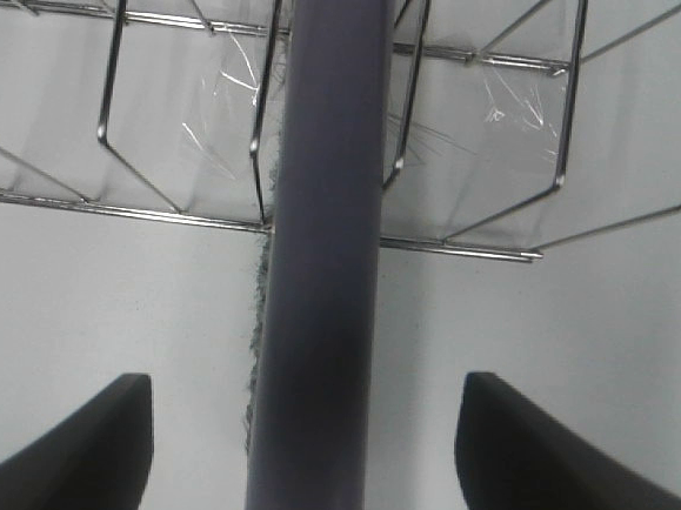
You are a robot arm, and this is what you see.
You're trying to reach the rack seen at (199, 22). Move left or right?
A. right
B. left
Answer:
B. left
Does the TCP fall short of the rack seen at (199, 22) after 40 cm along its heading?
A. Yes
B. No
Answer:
B. No
